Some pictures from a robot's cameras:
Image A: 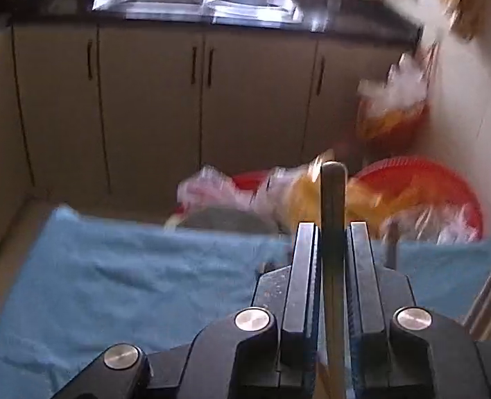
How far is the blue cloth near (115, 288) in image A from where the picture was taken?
1.5 ft
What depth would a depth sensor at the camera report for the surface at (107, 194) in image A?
5.5 ft
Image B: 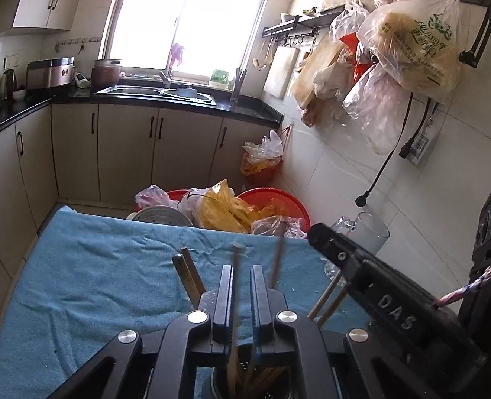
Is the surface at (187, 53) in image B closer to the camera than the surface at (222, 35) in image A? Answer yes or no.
No
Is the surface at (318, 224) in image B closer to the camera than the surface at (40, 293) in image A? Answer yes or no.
Yes
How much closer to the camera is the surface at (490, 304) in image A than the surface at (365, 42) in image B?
0.6 ft
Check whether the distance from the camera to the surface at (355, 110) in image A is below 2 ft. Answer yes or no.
No
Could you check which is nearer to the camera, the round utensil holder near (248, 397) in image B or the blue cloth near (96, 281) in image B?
The round utensil holder
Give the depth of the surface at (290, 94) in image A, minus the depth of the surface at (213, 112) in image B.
0.6 ft
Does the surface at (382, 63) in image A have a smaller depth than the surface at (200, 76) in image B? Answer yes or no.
Yes
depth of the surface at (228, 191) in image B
2.7 ft
